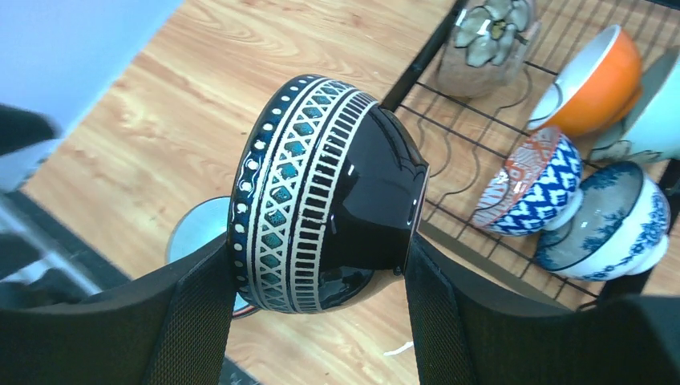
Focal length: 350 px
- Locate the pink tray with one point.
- no pink tray in view
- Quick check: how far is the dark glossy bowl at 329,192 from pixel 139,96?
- about 52.0 centimetres
